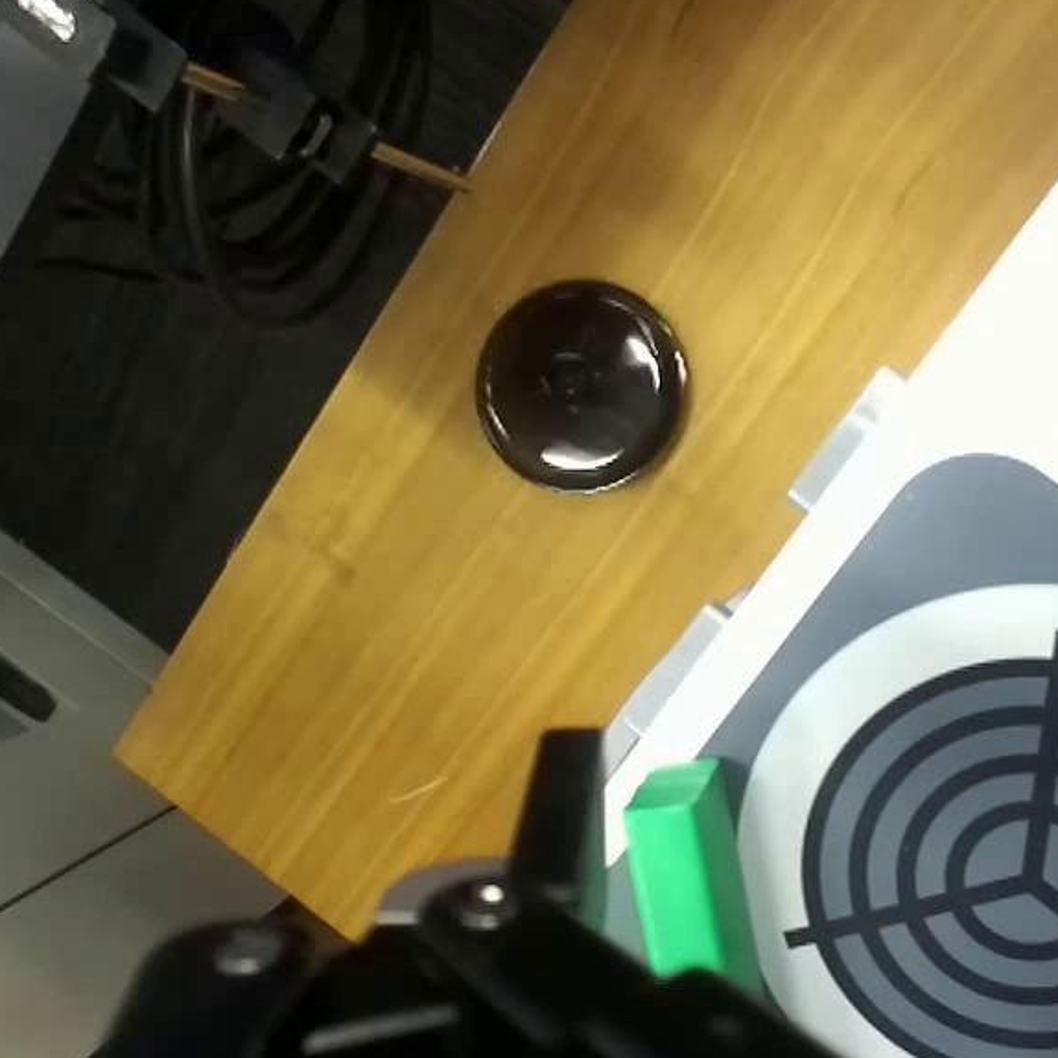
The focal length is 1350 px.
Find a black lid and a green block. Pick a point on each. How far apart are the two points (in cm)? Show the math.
Black lid: pixel (585, 365), depth ≈ 77.6 cm
Green block: pixel (682, 826), depth ≈ 25.4 cm
Offset in the image plane ≈ 19.7 cm
Depth offset = 77.6 - 25.4 = 52.2 cm
Distance = sqrt(offset in the image plane^2 + depth offset^2) = sqrt(19.7^2 + 52.2^2) = 55.8 cm
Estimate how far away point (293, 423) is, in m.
1.175
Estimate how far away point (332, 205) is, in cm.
51.7
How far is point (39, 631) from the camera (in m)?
1.215
